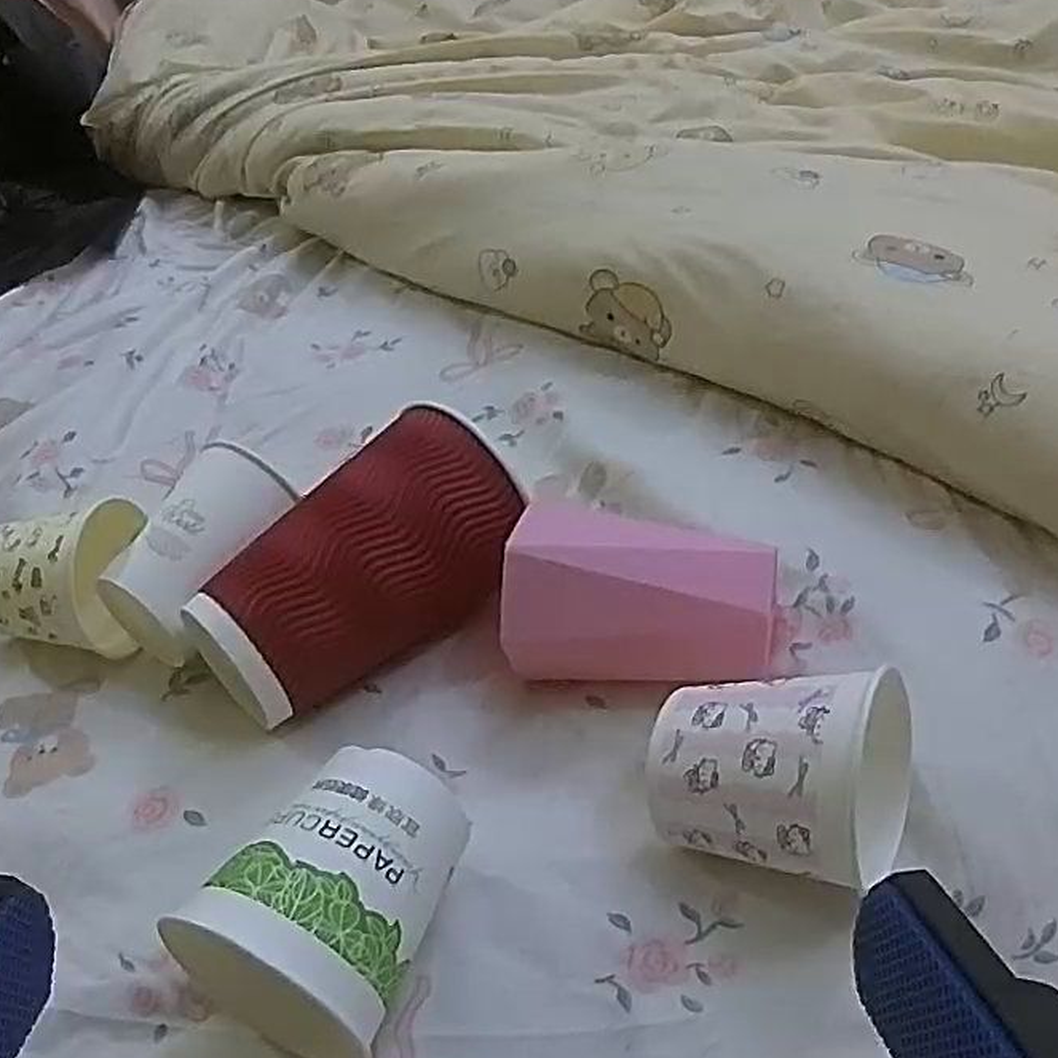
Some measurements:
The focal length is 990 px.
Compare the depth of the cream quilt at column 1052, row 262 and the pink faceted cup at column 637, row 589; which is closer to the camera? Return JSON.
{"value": "pink faceted cup"}
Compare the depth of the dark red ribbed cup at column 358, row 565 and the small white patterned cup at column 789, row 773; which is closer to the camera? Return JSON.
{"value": "small white patterned cup"}
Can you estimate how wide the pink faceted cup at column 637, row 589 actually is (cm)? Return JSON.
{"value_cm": 5.9}
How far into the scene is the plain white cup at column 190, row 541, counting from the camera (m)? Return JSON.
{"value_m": 0.392}
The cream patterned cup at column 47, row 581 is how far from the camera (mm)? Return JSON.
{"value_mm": 392}
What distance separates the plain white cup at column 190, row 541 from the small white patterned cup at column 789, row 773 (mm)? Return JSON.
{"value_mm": 250}
